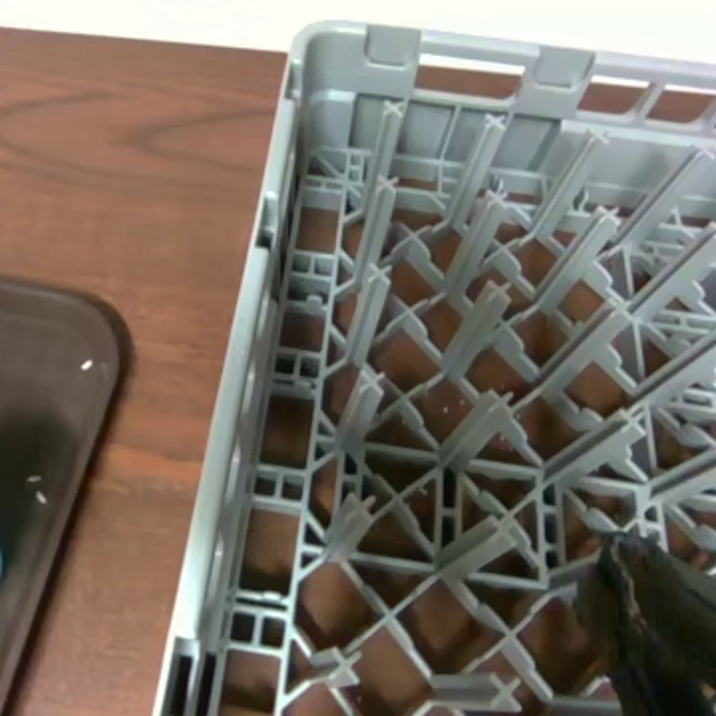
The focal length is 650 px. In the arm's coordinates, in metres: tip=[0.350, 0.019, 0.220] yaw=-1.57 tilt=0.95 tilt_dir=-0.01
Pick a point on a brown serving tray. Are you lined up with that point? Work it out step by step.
Brown serving tray: at (18, 339)
Where the gripper would land, going straight down: (260, 679)
Error right in the picture ≈ -0.140 m
Error up in the picture ≈ 0.174 m
Picture right, in the arm's axes = (cos(yaw), sin(yaw)) = (cos(-1.57), sin(-1.57)) = (0.001, -1.000)
Picture up, in the arm's axes = (-sin(yaw), cos(yaw)) = (1.000, 0.001)
Move = error right × picture right + error up × picture up = -0.140 × (0.001, -1.000) + 0.174 × (1.000, 0.001) = (0.174, 0.140) m
New position = tip + move = (0.350, 0.019) + (0.174, 0.140) = (0.524, 0.159) m
Length of the move = √(0.174² + 0.140²) = 0.223 m
Lined up (within 0.02 m)? 0.223 ≥ 0.02, so no
